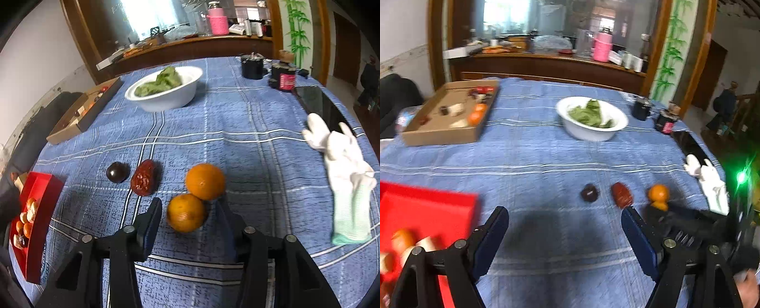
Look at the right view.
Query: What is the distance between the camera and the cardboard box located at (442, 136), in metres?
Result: Approximately 0.271 metres
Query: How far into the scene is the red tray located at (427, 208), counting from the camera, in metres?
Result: Approximately 0.178 metres
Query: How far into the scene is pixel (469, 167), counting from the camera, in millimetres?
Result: Approximately 255 millimetres
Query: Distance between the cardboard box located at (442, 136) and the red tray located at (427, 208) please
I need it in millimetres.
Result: Approximately 156 millimetres
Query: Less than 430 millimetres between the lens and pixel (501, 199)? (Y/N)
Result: Y
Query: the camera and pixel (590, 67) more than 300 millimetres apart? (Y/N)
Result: Y
